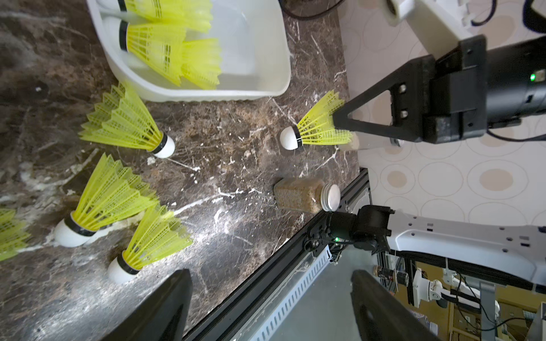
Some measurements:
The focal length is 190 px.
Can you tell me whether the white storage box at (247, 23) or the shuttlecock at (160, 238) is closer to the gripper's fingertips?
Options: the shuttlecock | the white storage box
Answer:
the shuttlecock
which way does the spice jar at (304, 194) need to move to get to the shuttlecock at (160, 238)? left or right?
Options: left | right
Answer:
left
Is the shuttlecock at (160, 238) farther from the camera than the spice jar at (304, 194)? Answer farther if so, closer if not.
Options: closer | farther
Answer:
closer
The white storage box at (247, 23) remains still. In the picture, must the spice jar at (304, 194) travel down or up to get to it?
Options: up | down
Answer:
up
